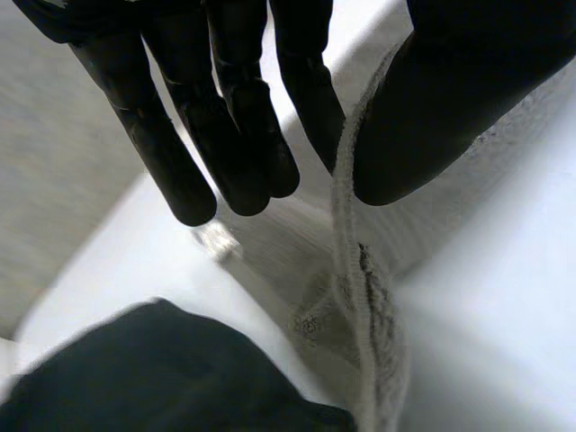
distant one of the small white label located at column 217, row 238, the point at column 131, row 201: point at column 131, row 201
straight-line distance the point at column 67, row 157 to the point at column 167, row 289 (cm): 34
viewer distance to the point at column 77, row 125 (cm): 57
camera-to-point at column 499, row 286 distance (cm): 23
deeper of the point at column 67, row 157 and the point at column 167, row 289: point at column 67, row 157
